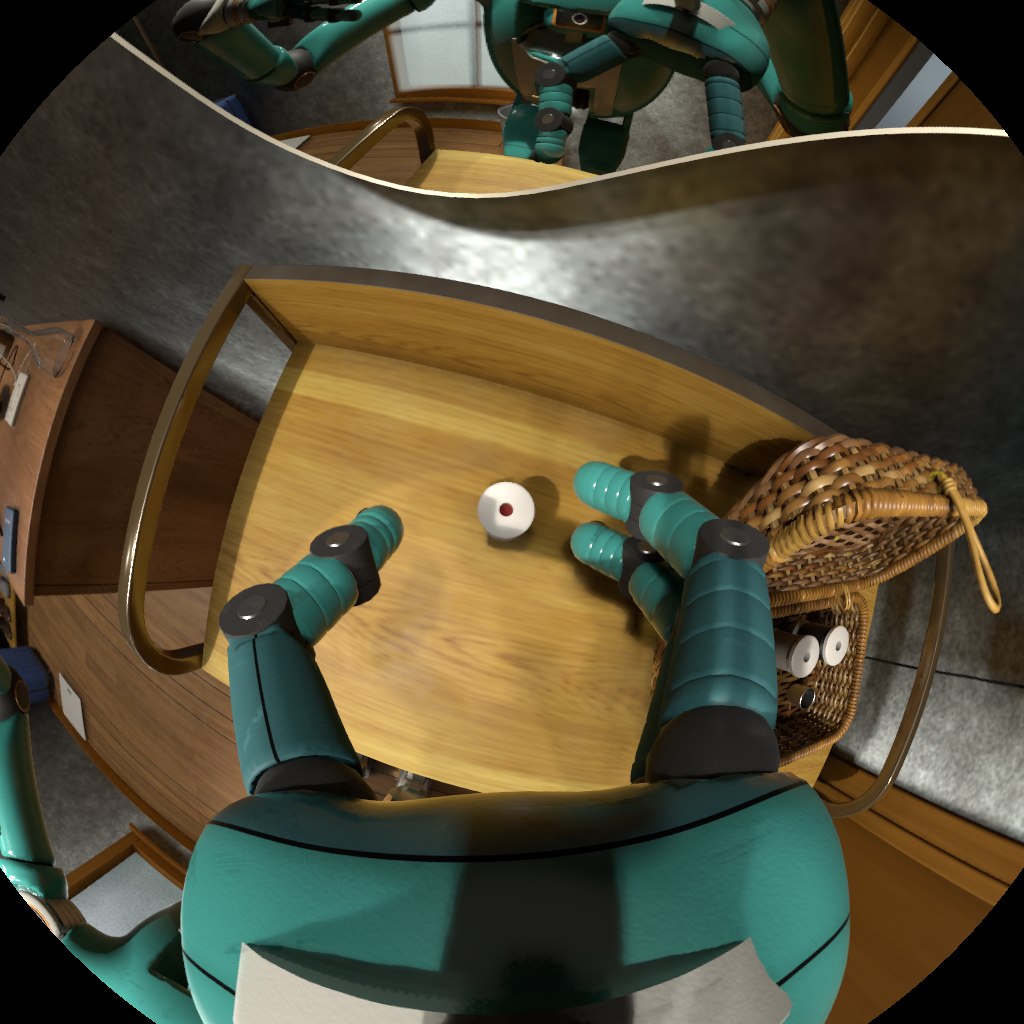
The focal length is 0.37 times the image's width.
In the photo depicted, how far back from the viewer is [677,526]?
0.281 ft

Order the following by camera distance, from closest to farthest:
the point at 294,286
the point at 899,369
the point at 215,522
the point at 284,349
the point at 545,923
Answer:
the point at 545,923 < the point at 899,369 < the point at 294,286 < the point at 284,349 < the point at 215,522

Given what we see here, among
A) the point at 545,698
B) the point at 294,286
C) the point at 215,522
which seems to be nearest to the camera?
the point at 294,286

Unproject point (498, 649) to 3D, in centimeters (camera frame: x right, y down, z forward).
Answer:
(-0.8, 8.3, 21.7)

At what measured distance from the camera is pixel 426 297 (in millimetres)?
158

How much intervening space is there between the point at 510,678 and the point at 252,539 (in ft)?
0.65

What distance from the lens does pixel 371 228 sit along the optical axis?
0.14 meters

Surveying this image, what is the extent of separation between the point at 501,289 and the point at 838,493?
0.18 meters

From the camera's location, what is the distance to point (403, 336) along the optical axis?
0.663ft

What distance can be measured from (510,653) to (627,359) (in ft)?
0.58

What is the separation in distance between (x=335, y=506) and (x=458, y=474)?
0.272 feet

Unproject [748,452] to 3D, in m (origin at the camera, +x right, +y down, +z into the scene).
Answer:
(0.152, -0.038, 0.207)

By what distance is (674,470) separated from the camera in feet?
0.77

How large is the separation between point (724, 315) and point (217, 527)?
3.241 feet

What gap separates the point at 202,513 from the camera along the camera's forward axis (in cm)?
64.1

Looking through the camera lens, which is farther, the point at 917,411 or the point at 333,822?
the point at 917,411

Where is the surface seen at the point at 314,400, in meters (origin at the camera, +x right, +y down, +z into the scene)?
(-0.139, -0.078, 0.231)

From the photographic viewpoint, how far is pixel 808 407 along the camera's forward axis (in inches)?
6.60

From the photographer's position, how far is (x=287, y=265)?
0.513ft

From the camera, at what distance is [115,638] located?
90.9cm

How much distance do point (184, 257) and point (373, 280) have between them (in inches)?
7.54

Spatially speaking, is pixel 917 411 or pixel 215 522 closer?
pixel 917 411

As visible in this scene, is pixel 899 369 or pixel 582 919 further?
pixel 899 369
